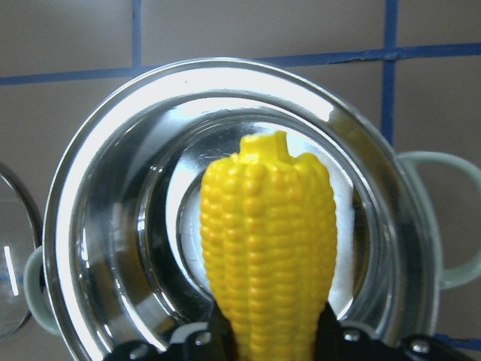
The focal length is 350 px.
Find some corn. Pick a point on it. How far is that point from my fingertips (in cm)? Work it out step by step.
Where the fingertips would meet: at (268, 307), depth ~ 16.0 cm
Corn: at (269, 231), depth ~ 10.5 cm
Ahead = object depth - fingertip depth = 10.5 - 16.0 = -5.5 cm
Right of the fingertips ~ -0.4 cm
Down from the fingertips ~ -4.3 cm
Distance = sqrt(ahead**2 + right**2 + down**2) = sqrt((-5.5)**2 + (-0.4)**2 + (-4.3)**2) = 7.0 cm
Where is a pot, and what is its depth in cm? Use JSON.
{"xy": [121, 251], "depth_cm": 24.4}
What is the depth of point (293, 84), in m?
0.16
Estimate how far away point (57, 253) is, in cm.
20.8
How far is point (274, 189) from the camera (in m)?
0.11
